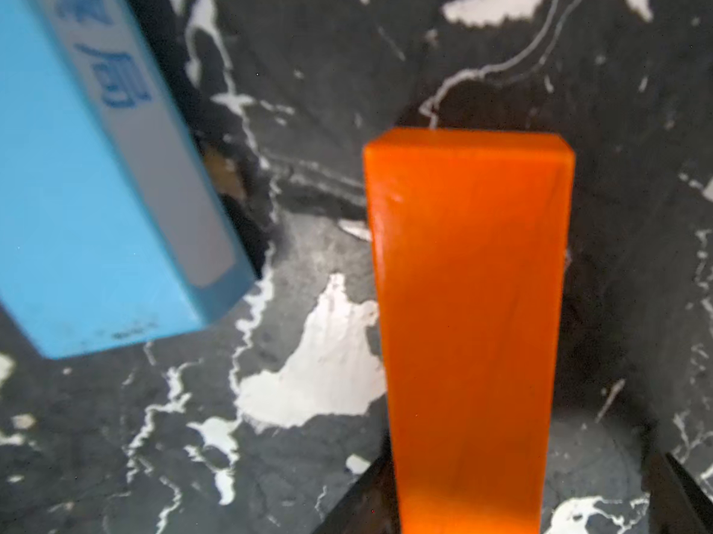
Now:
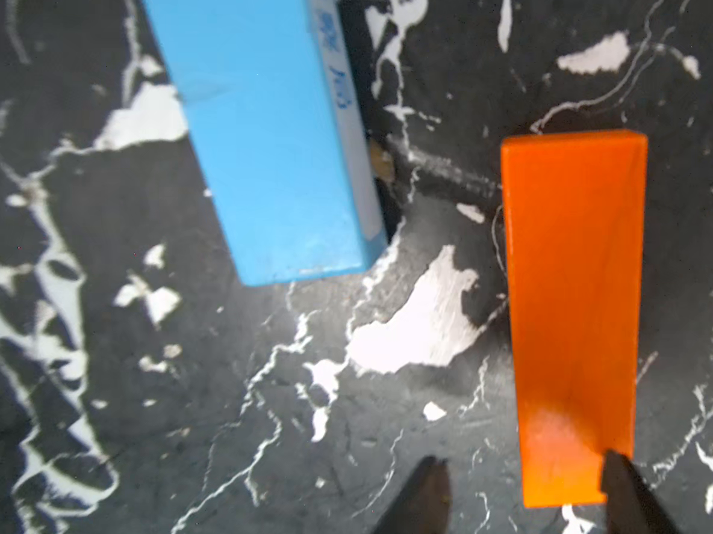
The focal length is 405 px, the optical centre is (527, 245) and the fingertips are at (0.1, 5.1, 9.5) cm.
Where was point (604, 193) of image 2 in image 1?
[510, 225]
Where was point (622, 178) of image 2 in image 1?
[535, 204]
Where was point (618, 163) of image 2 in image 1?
[528, 184]
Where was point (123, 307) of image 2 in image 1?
out of view
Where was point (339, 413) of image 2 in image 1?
[245, 474]
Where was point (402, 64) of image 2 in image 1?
[222, 32]
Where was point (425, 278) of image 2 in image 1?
[316, 315]
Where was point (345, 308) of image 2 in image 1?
[223, 357]
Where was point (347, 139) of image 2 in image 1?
[147, 154]
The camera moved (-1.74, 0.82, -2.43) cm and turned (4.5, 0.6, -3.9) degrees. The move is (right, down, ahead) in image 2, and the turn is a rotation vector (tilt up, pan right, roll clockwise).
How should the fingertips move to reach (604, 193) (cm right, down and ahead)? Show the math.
Same point in image 1: (510, 225)
Lens distortion: small
Corrected for the turn = (510, 225) rotated by (-4.5, -0.6, 3.9) degrees = (506, 256)
Shift in x = 506 - 604 = -98 px
Pixels from centre = 506 - 527 = -21 px
Depth = (focal length × move right - pixels from centre × move ahead) / shift = (405 × (-1.74) - (-21) × (-2.43)) / (-98) = (-704.7 - 51.03) / (-98) = -755.73 / (-98) = 7.7 cm
Right of the camera = (x - centre x) × depth / focal length = (604 - 527) × 7.7 / 405 = 1.5 cm
Down from the camera = (y - centre y) × depth / focal length = (193 - 245) × 7.7 / 405 = -1.0 cm
From the fingertips = (right, down, depth) - fingertips = (1.5, -1.0, 7.7) - (0.1, 5.1, 9.5) = (1.4, -6.1, -1.8) cm
Between the fingers? no
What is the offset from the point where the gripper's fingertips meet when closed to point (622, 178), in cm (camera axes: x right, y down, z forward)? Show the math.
Same point in image 1: (535, 204)
Lens distortion: small
Corrected for the turn = (535, 204) rotated by (-4.5, -0.6, 3.9) degrees = (532, 236)
Shift in x = 532 - 622 = -90 px
Pixels from centre = 532 - 527 = 5 px
Depth = (focal length × move right - pixels from centre × move ahead) / shift = (405 × (-1.74) - 5 × (-2.43)) / (-90) = (-704.7 - (-12.15)) / (-90) = -692.55 / (-90) = 7.7 cm
Right of the camera = (x - centre x) × depth / focal length = (622 - 527) × 7.7 / 405 = 1.8 cm
Down from the camera = (y - centre y) × depth / focal length = (178 - 245) × 7.7 / 405 = -1.3 cm
From the fingertips = (right, down, depth) - fingertips = (1.8, -1.3, 7.7) - (0.1, 5.1, 9.5) = (1.7, -6.4, -1.8) cm
Between the fingers? no
